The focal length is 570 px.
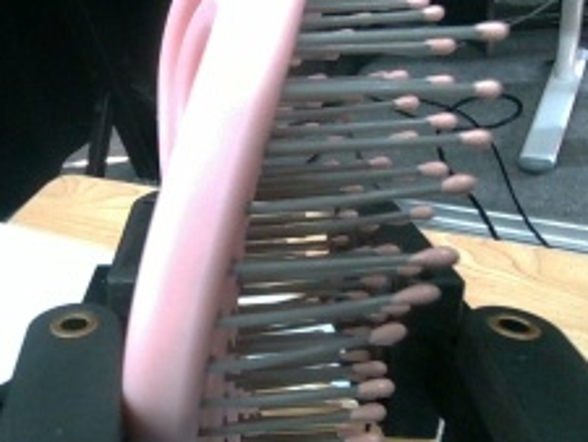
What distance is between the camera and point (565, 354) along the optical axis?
7.3 centimetres

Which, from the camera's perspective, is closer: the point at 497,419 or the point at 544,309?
the point at 497,419

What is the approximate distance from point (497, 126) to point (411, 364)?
4.813 ft

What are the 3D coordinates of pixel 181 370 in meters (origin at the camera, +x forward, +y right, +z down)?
(0.059, -0.012, 0.016)

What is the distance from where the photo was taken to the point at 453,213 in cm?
125.2

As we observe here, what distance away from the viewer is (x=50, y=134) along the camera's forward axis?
4.466ft

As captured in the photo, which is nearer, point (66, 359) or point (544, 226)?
point (66, 359)

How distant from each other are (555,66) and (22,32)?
1.29 meters

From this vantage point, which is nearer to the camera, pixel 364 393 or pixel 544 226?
pixel 364 393

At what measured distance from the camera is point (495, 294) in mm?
353

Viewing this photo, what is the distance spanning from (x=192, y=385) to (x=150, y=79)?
1.49m

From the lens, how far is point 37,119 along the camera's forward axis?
51.82 inches

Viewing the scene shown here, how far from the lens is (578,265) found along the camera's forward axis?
365 millimetres

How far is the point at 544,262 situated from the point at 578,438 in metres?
0.33

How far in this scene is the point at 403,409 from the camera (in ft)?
0.28

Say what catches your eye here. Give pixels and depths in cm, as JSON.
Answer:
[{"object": "hairbrush", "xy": [207, 218], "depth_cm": 5.7}]

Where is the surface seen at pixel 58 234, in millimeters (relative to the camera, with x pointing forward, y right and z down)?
(477, -207, 12)

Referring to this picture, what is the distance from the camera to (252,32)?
2.27 inches
